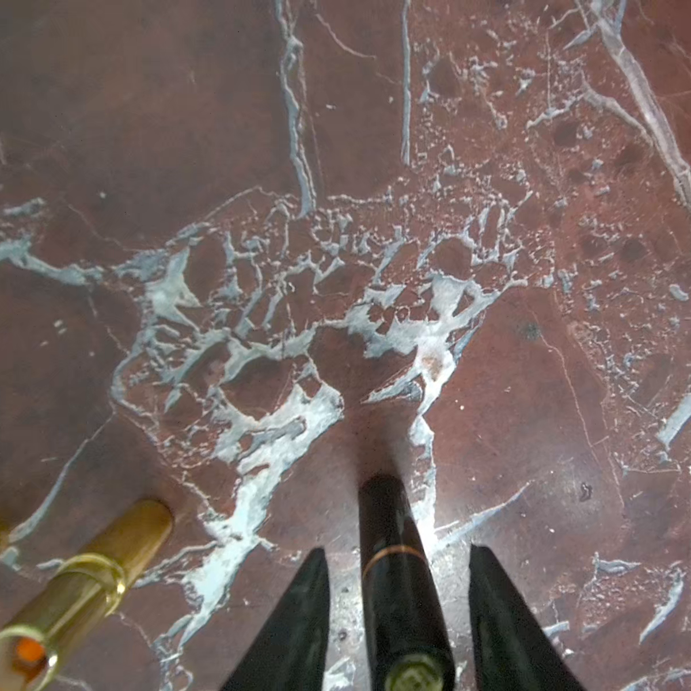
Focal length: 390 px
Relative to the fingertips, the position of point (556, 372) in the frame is higher.
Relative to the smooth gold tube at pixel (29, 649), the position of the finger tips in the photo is higher.
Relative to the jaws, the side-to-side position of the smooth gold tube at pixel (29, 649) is 9.1 centimeters to the left.
